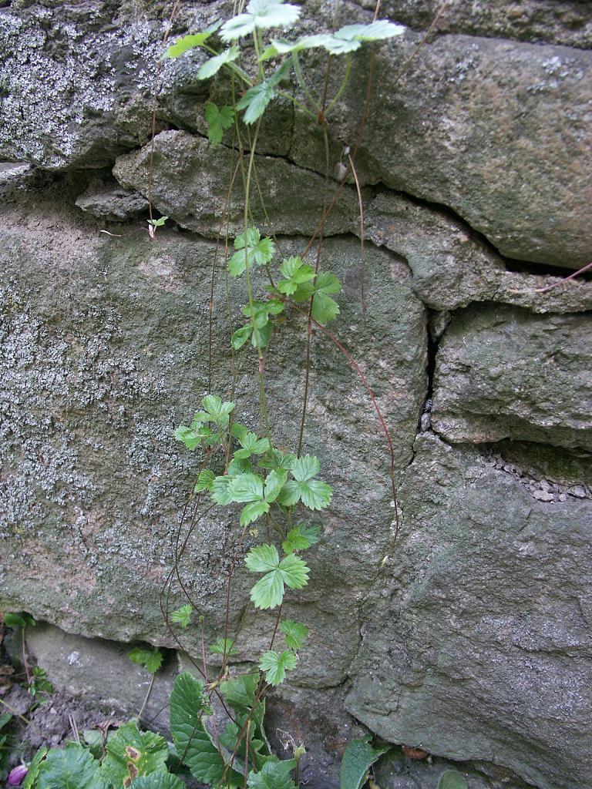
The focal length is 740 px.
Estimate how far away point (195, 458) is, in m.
0.82
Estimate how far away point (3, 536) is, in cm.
93.3
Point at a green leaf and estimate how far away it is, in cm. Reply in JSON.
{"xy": [274, 575], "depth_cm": 69.4}
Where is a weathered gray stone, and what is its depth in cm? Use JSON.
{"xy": [207, 189], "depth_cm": 72.9}
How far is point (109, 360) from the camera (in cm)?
80.9
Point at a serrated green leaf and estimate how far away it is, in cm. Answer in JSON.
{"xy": [191, 41], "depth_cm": 61.1}
